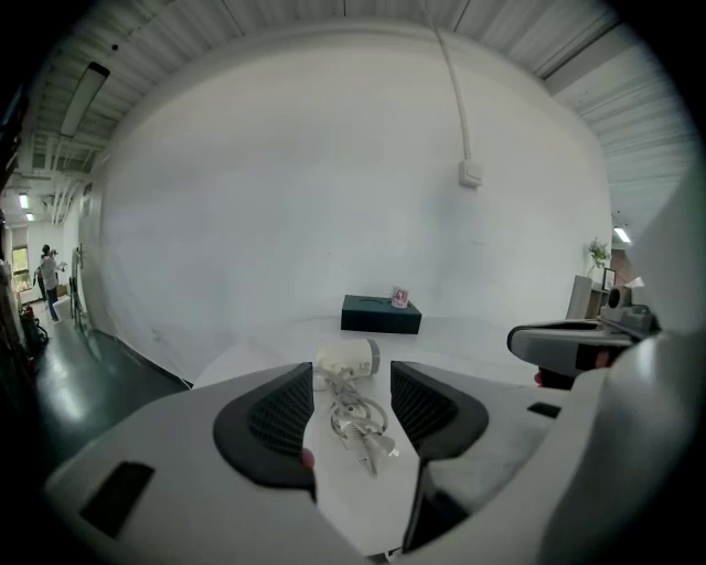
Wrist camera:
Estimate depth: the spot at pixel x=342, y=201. 21.6in
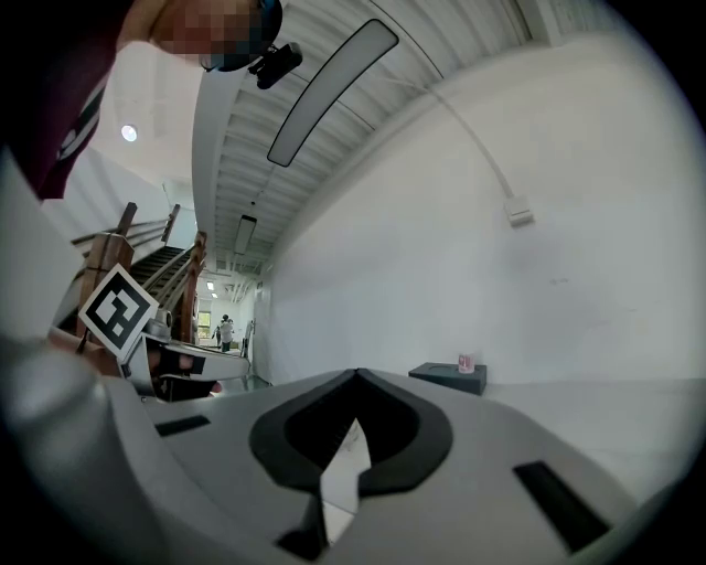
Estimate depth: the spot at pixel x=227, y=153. 46.4in
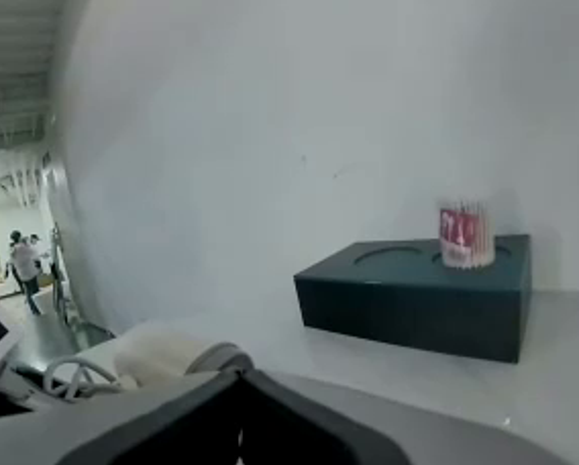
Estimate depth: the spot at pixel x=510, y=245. 11.7in
